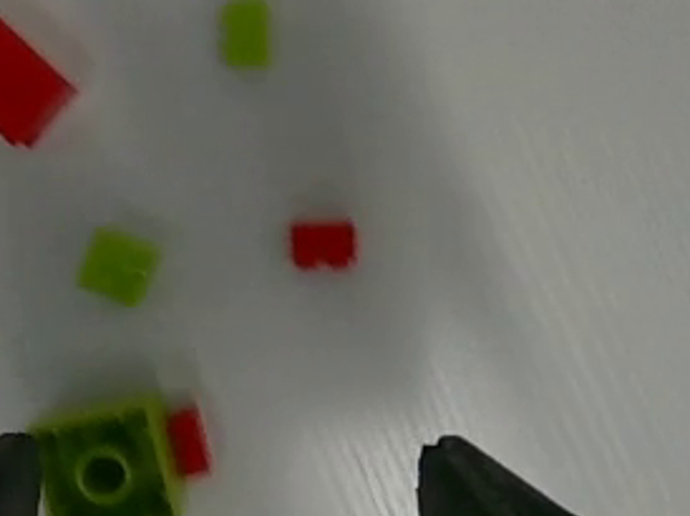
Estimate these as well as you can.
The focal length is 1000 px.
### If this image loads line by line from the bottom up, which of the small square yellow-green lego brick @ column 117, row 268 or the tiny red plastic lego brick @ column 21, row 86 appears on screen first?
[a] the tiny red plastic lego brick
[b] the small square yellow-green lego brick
b

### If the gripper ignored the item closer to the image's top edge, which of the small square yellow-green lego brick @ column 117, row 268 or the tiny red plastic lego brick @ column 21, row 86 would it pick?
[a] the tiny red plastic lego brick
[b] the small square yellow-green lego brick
b

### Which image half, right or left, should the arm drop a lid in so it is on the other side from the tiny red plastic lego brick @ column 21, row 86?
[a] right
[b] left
a

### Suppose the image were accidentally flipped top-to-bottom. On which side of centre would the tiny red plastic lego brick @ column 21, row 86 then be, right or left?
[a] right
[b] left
b

